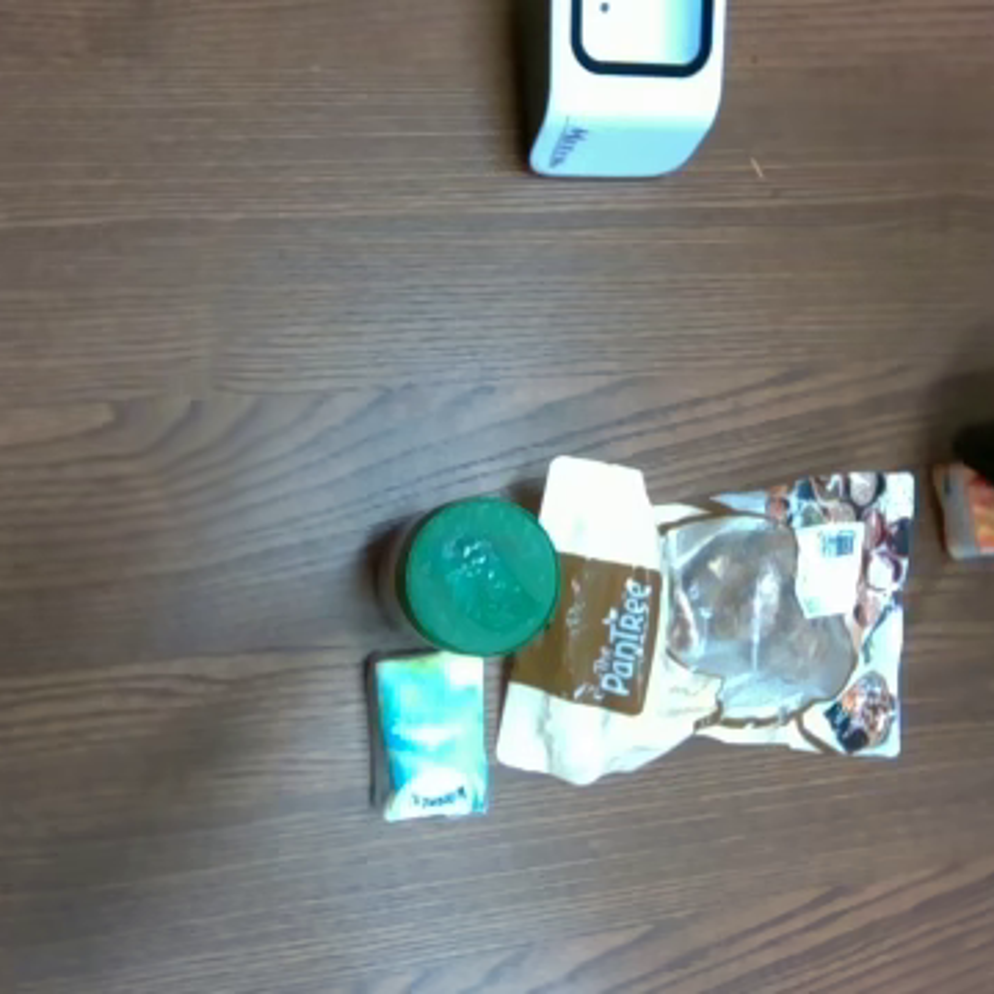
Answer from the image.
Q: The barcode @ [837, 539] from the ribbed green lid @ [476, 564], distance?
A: ~22.5 centimeters
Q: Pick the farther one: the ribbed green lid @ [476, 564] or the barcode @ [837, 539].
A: My answer is the barcode.
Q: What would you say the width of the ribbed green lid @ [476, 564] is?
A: Just about 6.4 centimeters.
